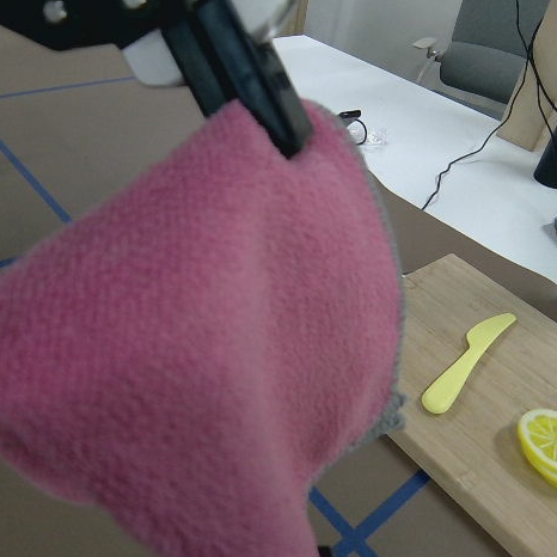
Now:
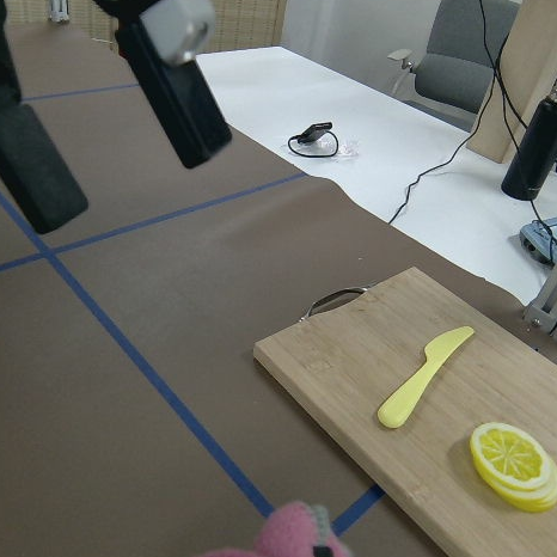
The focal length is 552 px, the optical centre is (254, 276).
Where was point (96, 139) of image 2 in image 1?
[128, 126]
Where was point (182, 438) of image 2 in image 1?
hidden
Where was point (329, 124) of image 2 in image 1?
[358, 112]
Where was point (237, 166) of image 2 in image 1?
hidden
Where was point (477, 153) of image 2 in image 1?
[508, 141]
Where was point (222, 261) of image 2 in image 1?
hidden
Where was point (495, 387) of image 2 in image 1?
[540, 374]
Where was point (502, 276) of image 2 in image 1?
[538, 265]
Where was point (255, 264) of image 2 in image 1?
hidden
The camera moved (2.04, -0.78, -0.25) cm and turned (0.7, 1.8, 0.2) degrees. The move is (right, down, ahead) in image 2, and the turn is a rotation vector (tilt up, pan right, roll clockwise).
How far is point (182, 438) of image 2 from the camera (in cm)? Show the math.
Match in image 1: hidden, so can't triangulate
Depth ~ 43.3 cm
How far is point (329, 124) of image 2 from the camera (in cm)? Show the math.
Match in image 1: (358, 112)
Lens distortion: small
Corrected for the turn = (358, 112) rotated by (-0.7, -1.8, -0.2) degrees = (339, 120)
Parallax in x = 339 - 329 = 10 px
Pixels from centre = 339 - 254 = 85 px
Depth = (focal length * move right - pixels from centre * move ahead) / parallax = (552 * 2.04 - 85 * (-0.25)) / 10 = (1126.08 - (-21.25)) / 10 = 1147.33 / 10 = 114.7 cm
